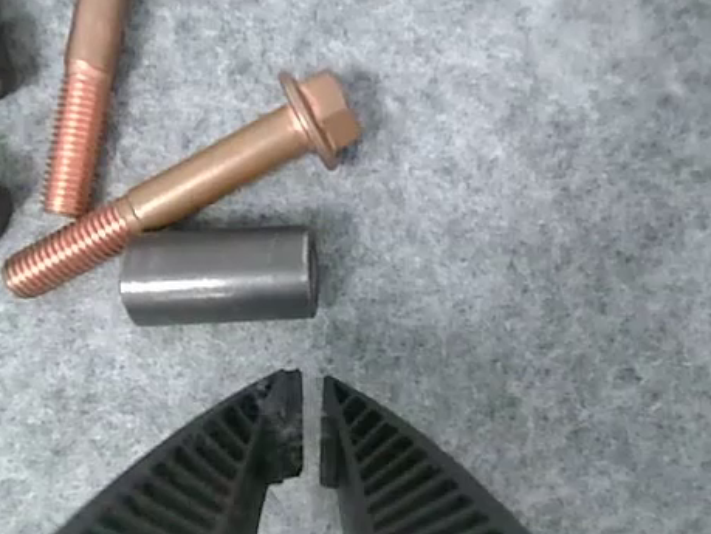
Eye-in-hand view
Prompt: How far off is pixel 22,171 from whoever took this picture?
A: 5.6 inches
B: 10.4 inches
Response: A

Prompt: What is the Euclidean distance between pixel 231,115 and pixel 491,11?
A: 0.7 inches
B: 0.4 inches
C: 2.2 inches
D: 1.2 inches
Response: C

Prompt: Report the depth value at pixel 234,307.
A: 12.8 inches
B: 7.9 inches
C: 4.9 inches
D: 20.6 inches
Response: C

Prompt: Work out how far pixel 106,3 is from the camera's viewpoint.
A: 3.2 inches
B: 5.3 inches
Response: B

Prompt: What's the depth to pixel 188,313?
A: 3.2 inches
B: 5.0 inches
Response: B

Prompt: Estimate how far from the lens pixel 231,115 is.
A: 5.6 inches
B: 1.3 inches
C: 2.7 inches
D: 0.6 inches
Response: A

